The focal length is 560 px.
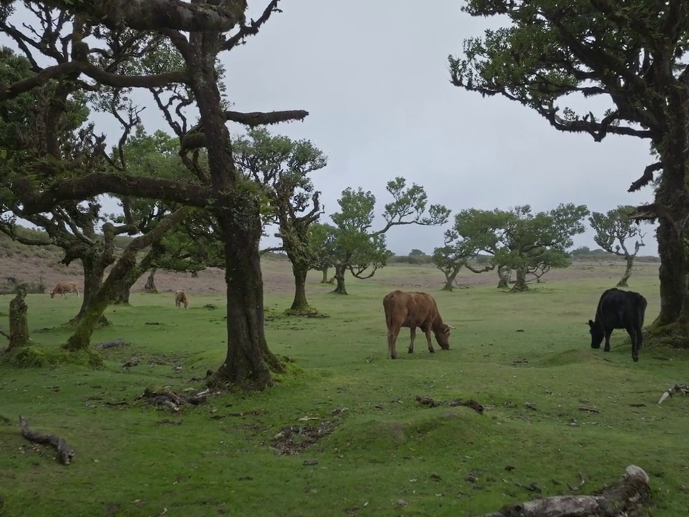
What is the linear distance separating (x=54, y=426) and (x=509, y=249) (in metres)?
51.4

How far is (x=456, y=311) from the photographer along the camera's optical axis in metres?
29.9

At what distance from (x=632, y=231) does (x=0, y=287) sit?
182 ft

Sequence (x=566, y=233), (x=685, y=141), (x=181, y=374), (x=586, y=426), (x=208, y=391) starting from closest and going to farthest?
(x=586, y=426) < (x=208, y=391) < (x=181, y=374) < (x=685, y=141) < (x=566, y=233)

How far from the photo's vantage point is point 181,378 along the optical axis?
37.8ft

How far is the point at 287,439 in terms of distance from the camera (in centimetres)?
731

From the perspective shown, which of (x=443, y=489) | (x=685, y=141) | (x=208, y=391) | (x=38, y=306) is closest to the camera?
(x=443, y=489)

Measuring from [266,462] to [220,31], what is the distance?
5.91m

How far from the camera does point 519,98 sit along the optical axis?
55.7 ft

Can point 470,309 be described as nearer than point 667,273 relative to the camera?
No

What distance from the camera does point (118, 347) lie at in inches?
643

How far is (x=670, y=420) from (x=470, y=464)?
149 inches

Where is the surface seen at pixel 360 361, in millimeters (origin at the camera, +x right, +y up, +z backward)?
(394, -2484, -13541)

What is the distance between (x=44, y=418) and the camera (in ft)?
25.4

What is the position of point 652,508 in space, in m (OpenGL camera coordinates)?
(2.75, -2.24, -4.96)

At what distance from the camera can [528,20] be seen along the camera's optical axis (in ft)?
50.3

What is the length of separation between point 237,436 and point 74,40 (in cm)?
894

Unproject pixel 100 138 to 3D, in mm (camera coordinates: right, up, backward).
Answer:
(-7832, 3844, -18256)

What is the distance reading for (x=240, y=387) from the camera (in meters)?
9.48

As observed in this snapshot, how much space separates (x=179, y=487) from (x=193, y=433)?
1874 mm

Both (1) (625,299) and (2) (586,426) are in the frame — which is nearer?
(2) (586,426)

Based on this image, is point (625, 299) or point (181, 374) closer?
point (181, 374)

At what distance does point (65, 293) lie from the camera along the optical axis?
1573 inches
